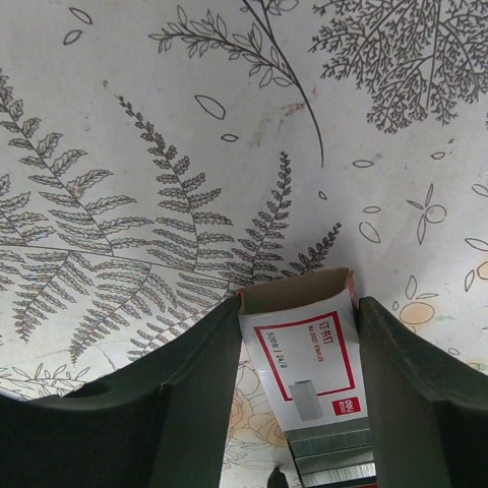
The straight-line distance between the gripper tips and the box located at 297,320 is 0.014 m.
